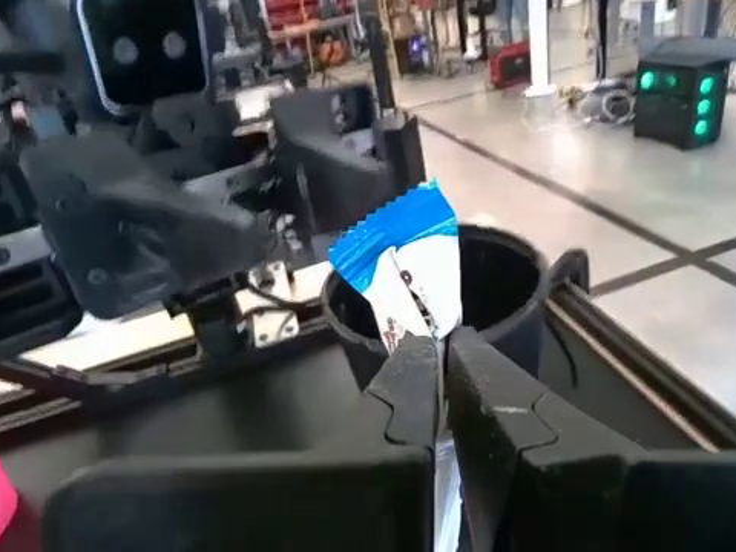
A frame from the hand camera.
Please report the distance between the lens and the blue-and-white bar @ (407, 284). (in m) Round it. 0.11 meters.
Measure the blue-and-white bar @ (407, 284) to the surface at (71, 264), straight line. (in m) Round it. 0.11 meters.
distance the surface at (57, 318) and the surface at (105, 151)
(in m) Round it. 0.06 meters.
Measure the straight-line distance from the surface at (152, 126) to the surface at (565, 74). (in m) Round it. 5.30 meters.
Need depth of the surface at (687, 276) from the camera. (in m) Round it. 1.88 meters.
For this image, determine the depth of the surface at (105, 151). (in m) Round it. 0.16 meters.
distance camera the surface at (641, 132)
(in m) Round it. 3.23 meters.
